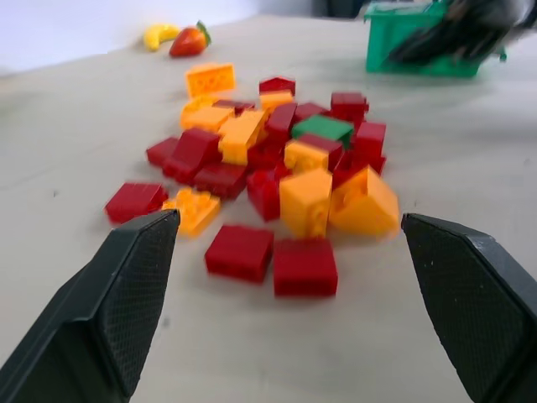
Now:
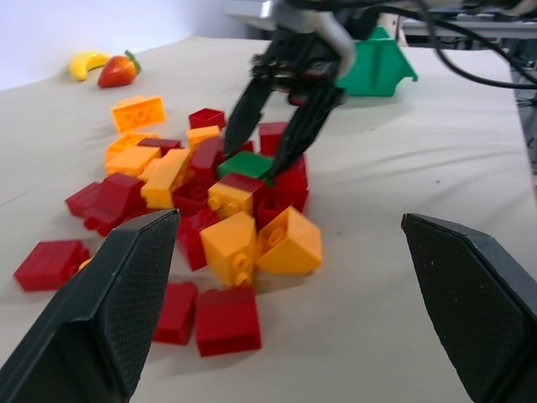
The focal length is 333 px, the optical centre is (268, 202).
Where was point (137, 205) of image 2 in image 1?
[212, 159]
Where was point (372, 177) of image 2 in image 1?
[450, 153]
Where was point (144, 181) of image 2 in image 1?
[222, 136]
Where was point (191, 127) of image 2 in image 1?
[262, 93]
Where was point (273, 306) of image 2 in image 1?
[347, 262]
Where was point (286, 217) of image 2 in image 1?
[365, 176]
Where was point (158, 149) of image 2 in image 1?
[232, 109]
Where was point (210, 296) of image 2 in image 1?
[284, 244]
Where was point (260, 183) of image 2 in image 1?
[336, 145]
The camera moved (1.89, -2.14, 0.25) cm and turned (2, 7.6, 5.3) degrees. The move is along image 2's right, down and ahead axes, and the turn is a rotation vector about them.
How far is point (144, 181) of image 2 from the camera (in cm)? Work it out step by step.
Same point in image 1: (222, 136)
Lens distortion: small
Without the rotation = (222, 136) rotated by (-2, -7.6, -5.3) degrees = (171, 153)
Parallax in y = 153 - 181 = -28 px
Pixels from centre = 153 - 202 = -49 px
Depth = (focal length · move down - pixels from centre · move ahead) / parallax = (333 · (-2.14) - (-49) · 0.25) / (-28) = (-712.62 - (-12.25)) / (-28) = -700.37 / (-28) = 25.0 cm
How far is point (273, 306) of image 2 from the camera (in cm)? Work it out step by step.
Same point in image 1: (347, 262)
Lens distortion: small
Without the rotation = (347, 262) rotated by (-2, -7.6, -5.3) degrees = (308, 267)
Parallax in y = 267 - 306 = -39 px
Pixels from centre = 267 - 202 = 65 px
Depth = (focal length · move down - pixels from centre · move ahead) / parallax = (333 · (-2.14) - 65 · 0.25) / (-39) = (-712.62 - 16.25) / (-39) = -728.87 / (-39) = 18.7 cm
